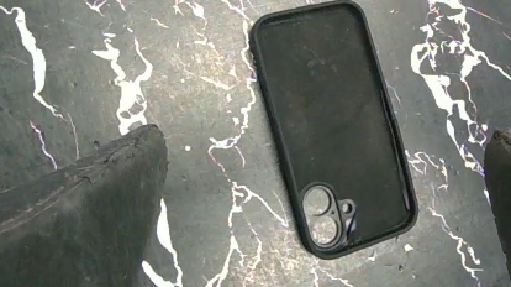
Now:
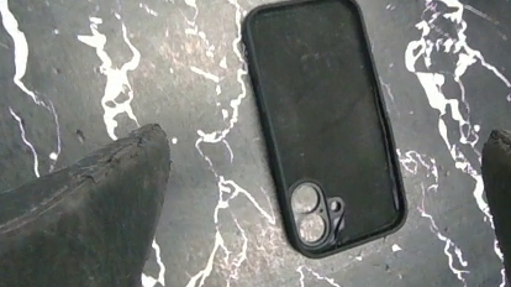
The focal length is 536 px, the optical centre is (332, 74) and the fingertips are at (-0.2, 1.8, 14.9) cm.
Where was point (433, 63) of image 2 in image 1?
[439, 65]
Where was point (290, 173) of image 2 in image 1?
[301, 176]
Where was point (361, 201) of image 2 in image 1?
[371, 202]
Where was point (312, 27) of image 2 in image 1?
[318, 34]
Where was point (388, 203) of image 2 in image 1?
[398, 203]
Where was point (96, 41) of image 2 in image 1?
[110, 55]
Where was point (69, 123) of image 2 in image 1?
[87, 134]
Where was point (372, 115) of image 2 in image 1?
[379, 118]
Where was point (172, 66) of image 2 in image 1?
[183, 76]
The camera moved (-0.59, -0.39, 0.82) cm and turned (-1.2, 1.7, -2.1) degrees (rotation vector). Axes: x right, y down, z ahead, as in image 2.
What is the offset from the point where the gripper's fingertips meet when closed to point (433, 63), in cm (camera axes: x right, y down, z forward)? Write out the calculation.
Match in image 1: (439, 65)
Lens distortion: small, but the point shifts too little to triangulate reliably
Depth ~ 36.0 cm
Right of the camera = (x - centre x) * depth / focal length = (433 - 332) * 36.0 / 536 = 6.8 cm
Down from the camera = (y - centre y) * depth / focal length = (63 - 74) * 36.0 / 536 = -0.7 cm
From the fingertips = (right, down, depth) - fingertips = (6.8, -0.7, 36.0) - (-0.2, 1.8, 14.9) = (7.0, -2.5, 21.1) cm
Would the fingertips close on that exact spot? no
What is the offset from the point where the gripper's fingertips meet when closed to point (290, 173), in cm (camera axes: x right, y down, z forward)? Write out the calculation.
Match in image 1: (301, 176)
Lens distortion: small, but the point shifts too little to triangulate reliably
Depth ~ 31.6 cm
Right of the camera = (x - centre x) * depth / focal length = (290 - 332) * 31.6 / 536 = -2.5 cm
Down from the camera = (y - centre y) * depth / focal length = (173 - 74) * 31.6 / 536 = 5.8 cm
From the fingertips = (right, down, depth) - fingertips = (-2.5, 5.8, 31.6) - (-0.2, 1.8, 14.9) = (-2.3, 4.0, 16.7) cm
Would the fingertips close on that exact spot? no
